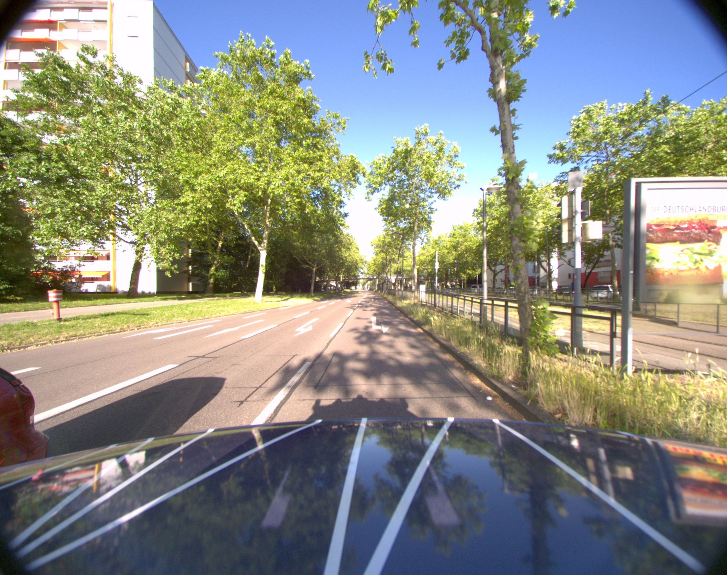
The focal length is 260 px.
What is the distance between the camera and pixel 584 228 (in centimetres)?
543

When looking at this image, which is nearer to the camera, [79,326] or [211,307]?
[79,326]

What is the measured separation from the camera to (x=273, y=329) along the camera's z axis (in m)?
11.1

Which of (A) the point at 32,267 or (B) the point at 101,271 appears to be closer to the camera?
(A) the point at 32,267

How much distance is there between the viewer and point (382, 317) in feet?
45.1

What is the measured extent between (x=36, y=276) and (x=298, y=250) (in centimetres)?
3109

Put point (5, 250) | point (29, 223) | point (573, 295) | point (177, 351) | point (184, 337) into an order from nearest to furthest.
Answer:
point (573, 295) < point (177, 351) < point (184, 337) < point (5, 250) < point (29, 223)

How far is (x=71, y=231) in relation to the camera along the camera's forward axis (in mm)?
13762

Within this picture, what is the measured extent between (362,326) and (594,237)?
26.3 feet

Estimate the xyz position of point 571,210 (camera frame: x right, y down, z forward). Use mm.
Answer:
(4589, -1763, 5669)

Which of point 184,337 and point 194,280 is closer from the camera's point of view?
point 184,337

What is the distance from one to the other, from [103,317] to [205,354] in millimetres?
8770

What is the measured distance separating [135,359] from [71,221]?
54.5ft

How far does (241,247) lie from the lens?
128 ft

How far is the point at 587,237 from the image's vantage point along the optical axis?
545 cm

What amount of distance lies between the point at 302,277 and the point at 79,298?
40.5 metres

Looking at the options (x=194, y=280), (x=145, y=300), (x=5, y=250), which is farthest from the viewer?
(x=194, y=280)

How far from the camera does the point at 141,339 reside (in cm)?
931

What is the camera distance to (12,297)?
13.5m

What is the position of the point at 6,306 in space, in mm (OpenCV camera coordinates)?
(-18241, 802, 13003)

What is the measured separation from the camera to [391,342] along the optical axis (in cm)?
774

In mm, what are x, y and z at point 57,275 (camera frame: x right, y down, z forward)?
(-20639, -990, 17133)

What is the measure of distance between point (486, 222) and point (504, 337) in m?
3.51
